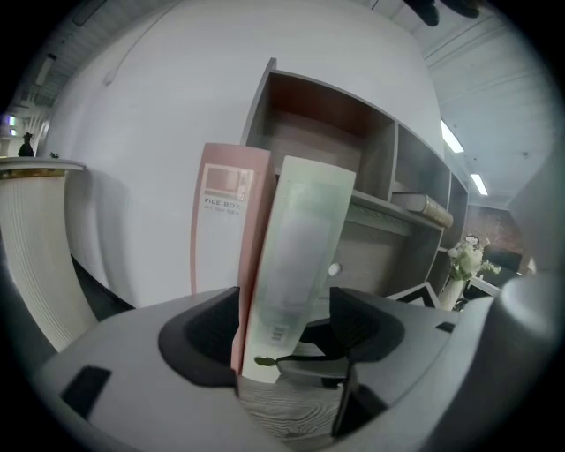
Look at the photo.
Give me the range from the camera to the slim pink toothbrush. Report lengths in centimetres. not in this picture
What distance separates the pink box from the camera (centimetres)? 10.1
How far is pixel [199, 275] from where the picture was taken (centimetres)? 11.0
